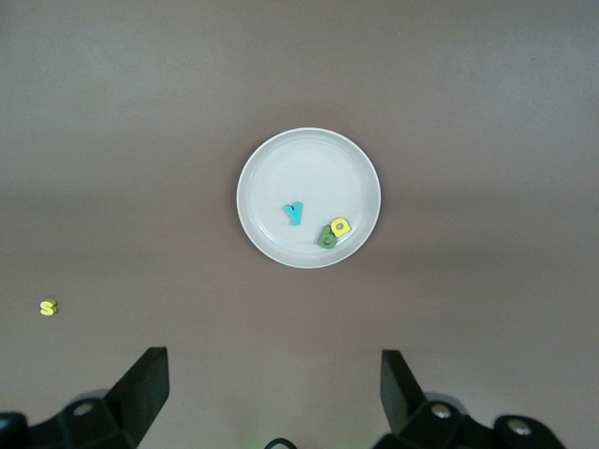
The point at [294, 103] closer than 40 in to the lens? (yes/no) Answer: yes
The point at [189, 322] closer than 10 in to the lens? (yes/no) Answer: no
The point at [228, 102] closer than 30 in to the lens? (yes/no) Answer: yes
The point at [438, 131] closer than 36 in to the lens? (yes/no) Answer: yes
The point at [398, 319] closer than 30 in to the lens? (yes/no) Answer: yes
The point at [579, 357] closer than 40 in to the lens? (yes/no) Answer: yes
